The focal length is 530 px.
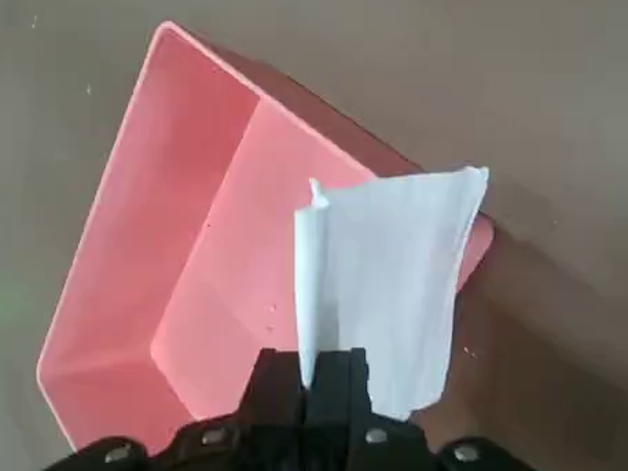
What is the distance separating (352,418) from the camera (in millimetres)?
115

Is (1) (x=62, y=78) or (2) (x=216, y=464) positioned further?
(1) (x=62, y=78)

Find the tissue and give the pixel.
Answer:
[385, 280]

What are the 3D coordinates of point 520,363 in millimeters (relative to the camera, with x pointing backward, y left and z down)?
(-302, -119, 74)

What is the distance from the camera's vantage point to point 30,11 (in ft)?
2.276

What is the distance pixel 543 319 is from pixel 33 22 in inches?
27.78

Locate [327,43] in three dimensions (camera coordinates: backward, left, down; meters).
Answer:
(-0.385, -0.010, -0.142)

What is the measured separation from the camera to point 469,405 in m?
0.323

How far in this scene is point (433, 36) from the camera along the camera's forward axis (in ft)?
1.085

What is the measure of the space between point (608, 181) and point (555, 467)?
16.0cm

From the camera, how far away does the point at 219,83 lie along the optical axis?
39.4cm

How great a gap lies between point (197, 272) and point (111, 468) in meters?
0.390

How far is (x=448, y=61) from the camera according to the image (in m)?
0.324

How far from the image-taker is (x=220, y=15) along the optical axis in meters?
0.460

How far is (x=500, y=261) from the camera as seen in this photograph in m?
0.308

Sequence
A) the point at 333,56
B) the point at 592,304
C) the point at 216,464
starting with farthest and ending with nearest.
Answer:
the point at 333,56 → the point at 592,304 → the point at 216,464

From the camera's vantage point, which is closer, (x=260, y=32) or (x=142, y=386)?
(x=260, y=32)

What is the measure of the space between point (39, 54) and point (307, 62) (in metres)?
0.455
